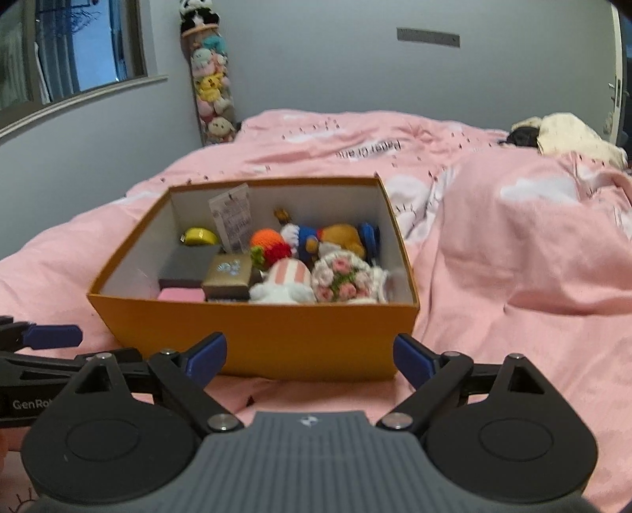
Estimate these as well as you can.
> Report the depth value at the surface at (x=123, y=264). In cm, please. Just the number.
30.3
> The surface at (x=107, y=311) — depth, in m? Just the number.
0.243
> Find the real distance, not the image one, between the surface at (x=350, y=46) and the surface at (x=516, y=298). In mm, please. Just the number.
1928
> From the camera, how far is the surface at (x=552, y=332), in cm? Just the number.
18.0
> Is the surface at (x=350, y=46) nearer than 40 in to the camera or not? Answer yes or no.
no
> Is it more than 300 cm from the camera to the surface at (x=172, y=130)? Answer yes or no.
no
